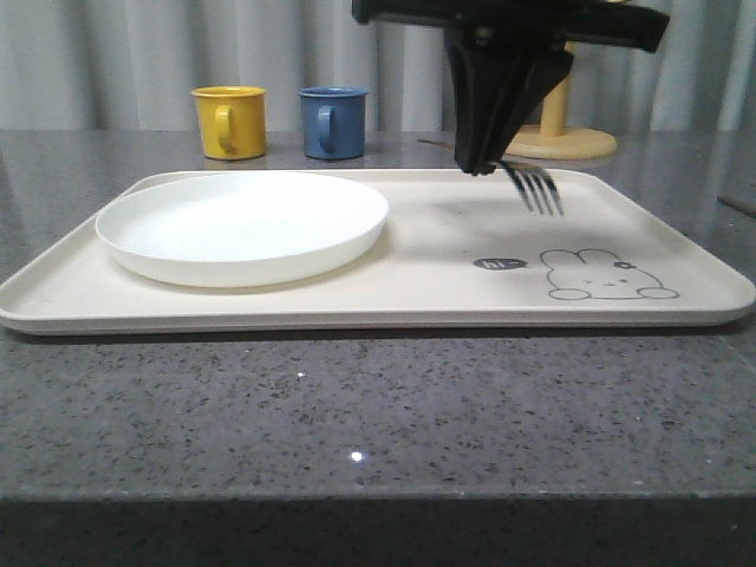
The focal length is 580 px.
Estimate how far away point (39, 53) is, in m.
0.736
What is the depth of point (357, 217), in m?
0.426
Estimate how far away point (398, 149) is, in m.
0.838
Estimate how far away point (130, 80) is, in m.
0.813
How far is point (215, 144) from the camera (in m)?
0.601
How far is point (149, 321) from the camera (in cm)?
26.3
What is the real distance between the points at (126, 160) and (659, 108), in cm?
75.1
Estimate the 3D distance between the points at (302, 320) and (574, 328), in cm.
12.9
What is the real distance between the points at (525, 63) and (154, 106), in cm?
61.5
